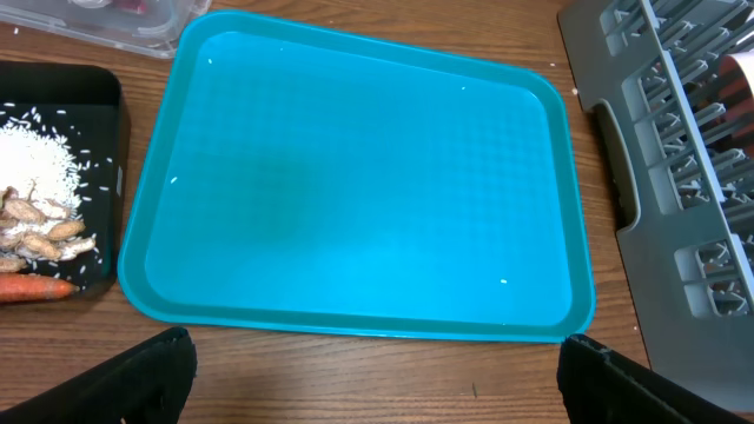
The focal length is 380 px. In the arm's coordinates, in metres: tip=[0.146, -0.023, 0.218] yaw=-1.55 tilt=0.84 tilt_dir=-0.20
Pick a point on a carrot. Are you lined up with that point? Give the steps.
Carrot: at (21, 287)
Spot straight below the gripper: (309, 353)
Error right in the image ≈ -0.193 m
Error up in the image ≈ 0.039 m
Image right, in the arm's axes = (cos(yaw), sin(yaw)) = (cos(-1.55), sin(-1.55)) = (0.021, -1.000)
Image up, in the arm's axes = (-sin(yaw), cos(yaw)) = (1.000, 0.021)
Move = error right × image right + error up × image up = -0.193 × (0.021, -1.000) + 0.039 × (1.000, 0.021) = (0.035, 0.194) m
Goal = tip + move = (0.146, -0.023) + (0.035, 0.194) = (0.181, 0.171) m
Length of the move = √(0.035² + 0.194²) = 0.197 m
Lined up (within 0.02 m)? 0.197 ≥ 0.02, so no
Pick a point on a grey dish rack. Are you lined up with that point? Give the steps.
Grey dish rack: at (648, 46)
Spot straight below the gripper: (309, 353)
Error right in the image ≈ 0.315 m
Error up in the image ≈ 0.294 m
Image right, in the arm's axes = (cos(yaw), sin(yaw)) = (cos(-1.55), sin(-1.55)) = (0.021, -1.000)
Image up, in the arm's axes = (-sin(yaw), cos(yaw)) = (1.000, 0.021)
Move = error right × image right + error up × image up = 0.315 × (0.021, -1.000) + 0.294 × (1.000, 0.021) = (0.301, -0.309) m
Goal = tip + move = (0.146, -0.023) + (0.301, -0.309) = (0.447, -0.332) m
Length of the move = √(0.301² + (-0.309)²) = 0.431 m
Lined up (within 0.02 m)? 0.431 ≥ 0.02, so no
